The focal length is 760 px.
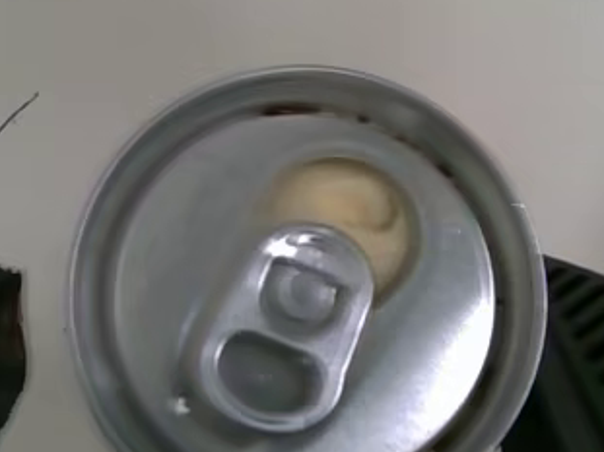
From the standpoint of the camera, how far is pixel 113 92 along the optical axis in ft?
0.835

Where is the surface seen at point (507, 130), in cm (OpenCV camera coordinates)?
(7.0, -3.2, 25.6)

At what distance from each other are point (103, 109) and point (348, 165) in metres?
0.172

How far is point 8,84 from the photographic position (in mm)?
254

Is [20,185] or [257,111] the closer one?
[257,111]

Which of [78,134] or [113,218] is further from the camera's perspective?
[78,134]

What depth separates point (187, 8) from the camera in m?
0.264

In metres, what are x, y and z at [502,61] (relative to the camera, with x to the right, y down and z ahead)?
(0.070, -0.058, 0.263)

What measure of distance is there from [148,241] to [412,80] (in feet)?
0.588

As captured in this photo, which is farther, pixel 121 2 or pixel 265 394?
pixel 121 2

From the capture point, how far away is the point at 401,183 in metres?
0.099

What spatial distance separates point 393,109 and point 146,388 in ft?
0.157

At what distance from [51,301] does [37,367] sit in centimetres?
2.0

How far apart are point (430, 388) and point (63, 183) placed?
179 mm

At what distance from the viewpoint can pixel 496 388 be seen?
0.319ft

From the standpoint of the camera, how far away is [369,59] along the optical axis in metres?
0.262

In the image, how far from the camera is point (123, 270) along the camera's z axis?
0.097 m

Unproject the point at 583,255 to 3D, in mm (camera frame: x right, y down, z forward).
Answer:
(92, 9, 246)

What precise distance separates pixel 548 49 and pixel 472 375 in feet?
0.650

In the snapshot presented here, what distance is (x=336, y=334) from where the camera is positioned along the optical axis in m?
0.092

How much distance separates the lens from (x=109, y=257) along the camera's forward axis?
3.85 inches
